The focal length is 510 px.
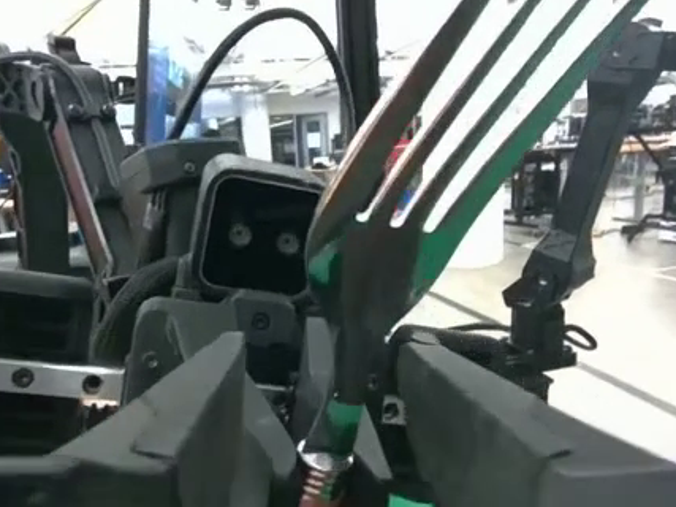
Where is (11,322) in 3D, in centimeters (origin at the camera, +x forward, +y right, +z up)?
(16.2, -11.2, -2.4)

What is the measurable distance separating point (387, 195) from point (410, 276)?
0.017 m

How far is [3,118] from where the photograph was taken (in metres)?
0.349

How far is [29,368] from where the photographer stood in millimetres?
157

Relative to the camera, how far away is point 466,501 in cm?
7.8

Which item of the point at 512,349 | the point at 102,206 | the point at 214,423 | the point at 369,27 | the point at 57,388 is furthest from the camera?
the point at 512,349

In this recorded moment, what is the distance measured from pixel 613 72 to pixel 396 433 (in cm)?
58.3

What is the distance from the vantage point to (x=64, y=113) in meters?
0.327

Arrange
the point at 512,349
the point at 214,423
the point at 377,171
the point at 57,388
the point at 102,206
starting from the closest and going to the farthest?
the point at 214,423, the point at 377,171, the point at 57,388, the point at 102,206, the point at 512,349

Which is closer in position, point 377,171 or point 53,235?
point 377,171

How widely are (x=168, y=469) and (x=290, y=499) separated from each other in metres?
0.067

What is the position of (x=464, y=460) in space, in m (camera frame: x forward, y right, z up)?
(0.078, 0.018, -0.031)

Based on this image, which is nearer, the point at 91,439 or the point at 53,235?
the point at 91,439

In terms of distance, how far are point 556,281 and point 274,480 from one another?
63.0cm

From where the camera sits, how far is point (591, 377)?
2.719 metres

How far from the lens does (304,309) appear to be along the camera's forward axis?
20.1cm

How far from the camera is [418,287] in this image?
106 mm

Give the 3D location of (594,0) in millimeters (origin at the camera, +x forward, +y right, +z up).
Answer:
(92, 42, 42)

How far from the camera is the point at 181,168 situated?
0.809 feet

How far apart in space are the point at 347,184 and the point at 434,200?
17mm

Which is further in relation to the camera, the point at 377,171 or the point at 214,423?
the point at 377,171

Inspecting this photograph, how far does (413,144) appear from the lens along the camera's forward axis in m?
0.097
